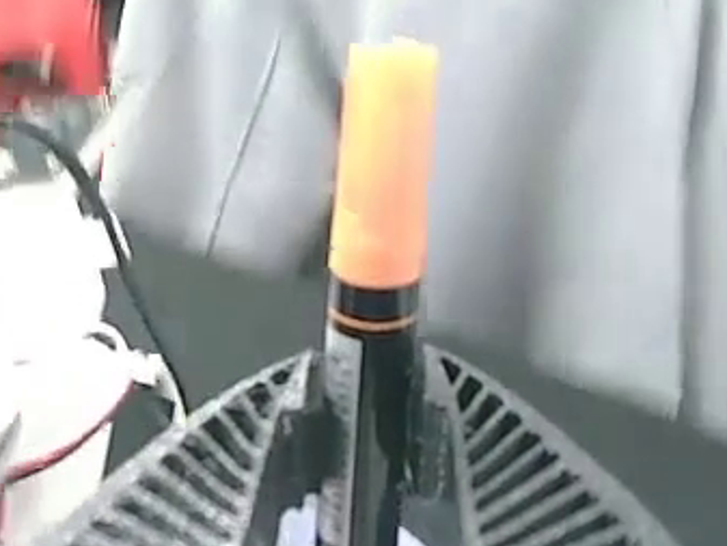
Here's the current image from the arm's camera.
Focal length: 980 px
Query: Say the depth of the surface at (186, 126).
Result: Somewhere near 88.6 cm.
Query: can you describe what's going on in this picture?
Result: a gripper with two dark, ribbed fingers is holding a marker upright, with its orange cap at the top. behind it there's a hanging pale grey cloth and a dark surface. off to the left are some blurry white and red things and a dark cable.
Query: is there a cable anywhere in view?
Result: yes, there's a dark cable on the left side.
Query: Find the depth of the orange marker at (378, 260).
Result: Close to 12.4 cm.
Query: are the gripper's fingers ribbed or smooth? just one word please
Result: ribbed
